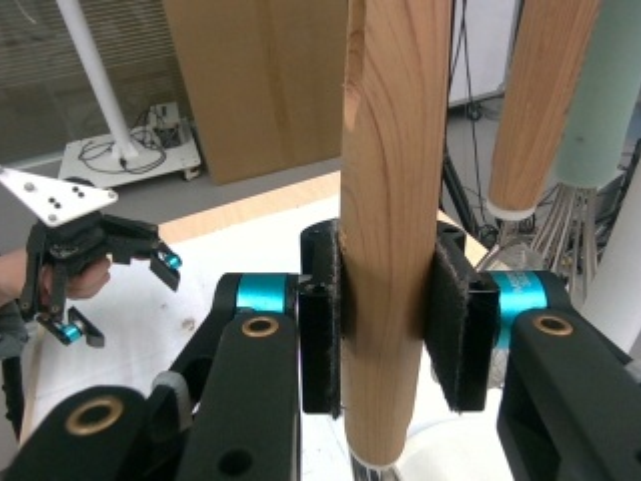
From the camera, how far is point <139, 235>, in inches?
17.5 inches.
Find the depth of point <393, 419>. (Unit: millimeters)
113 millimeters.
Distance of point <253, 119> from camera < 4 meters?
Yes.
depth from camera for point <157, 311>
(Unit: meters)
0.556 meters.
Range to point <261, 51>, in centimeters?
181.8 centimeters.
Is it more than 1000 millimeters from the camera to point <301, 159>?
Yes.
